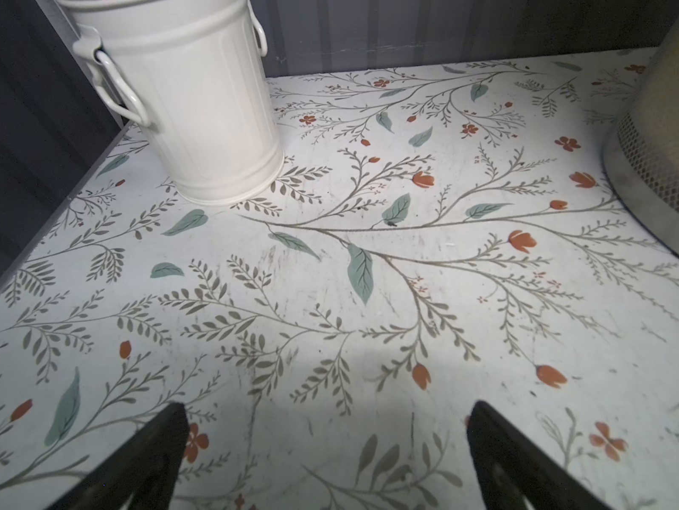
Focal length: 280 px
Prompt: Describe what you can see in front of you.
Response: I see a pale surface covered in a floral pattern of brown stems, grey-green leaves and orange-red flowers. A white bucket-like container with a side handle stands towards the back left, and part of a rounded object with a perforated metallic band shows at the right edge. Behind them is a dark, striped backdrop, and the two dark tips of my gripper show at the bottom.

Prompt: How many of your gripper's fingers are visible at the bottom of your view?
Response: Two gripper fingers are visible.

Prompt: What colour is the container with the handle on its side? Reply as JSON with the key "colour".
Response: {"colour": "white"}

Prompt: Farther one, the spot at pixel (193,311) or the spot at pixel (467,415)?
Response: Between the spot at pixel (193,311) and the spot at pixel (467,415), the more distant from the lens is the spot at pixel (193,311).

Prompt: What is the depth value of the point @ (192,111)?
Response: From the lens, the point @ (192,111) is about 0.158 m away.

